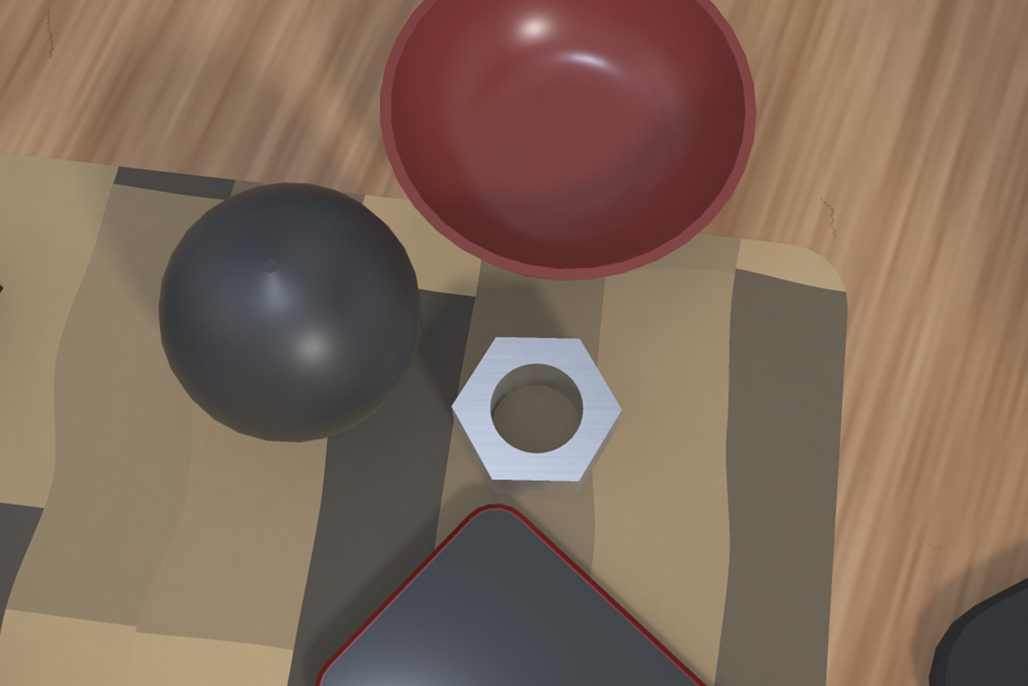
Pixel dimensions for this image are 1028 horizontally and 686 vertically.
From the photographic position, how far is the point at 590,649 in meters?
0.369

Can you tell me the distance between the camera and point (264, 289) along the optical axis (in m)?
0.337

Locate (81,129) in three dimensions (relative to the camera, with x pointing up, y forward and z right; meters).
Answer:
(0.063, 0.424, -0.127)

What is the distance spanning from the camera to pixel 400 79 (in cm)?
39.8

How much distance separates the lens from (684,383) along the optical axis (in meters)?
0.399

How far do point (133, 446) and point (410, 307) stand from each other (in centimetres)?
9.3

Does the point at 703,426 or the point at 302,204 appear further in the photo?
the point at 703,426

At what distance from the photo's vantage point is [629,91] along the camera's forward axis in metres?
0.422

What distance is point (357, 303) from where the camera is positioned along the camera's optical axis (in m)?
0.344

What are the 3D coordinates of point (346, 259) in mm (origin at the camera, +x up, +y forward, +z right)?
(20, 344, -40)

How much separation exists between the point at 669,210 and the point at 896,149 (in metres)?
0.074

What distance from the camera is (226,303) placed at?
33.9 cm

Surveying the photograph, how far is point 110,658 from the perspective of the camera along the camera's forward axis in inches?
14.81

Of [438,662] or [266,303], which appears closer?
[266,303]

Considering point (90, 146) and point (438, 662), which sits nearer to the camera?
point (438, 662)

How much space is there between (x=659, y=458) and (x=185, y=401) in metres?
0.131

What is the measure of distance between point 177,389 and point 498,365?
3.59 inches
